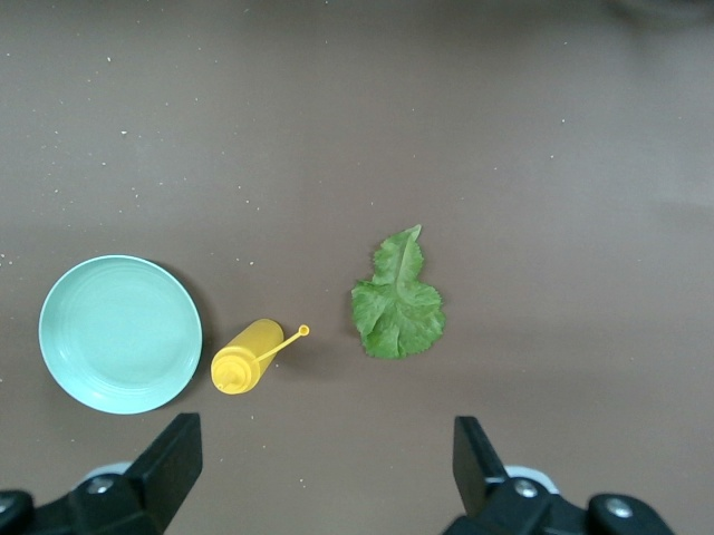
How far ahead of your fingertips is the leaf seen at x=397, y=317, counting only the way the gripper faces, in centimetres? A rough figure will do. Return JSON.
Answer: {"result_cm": 36}
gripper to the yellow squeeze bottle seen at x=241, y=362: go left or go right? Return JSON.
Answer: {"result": "left"}
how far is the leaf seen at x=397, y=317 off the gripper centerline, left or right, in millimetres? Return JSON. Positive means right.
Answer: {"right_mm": 60}
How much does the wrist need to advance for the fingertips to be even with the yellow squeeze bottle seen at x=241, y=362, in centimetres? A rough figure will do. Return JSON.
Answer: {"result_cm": 23}
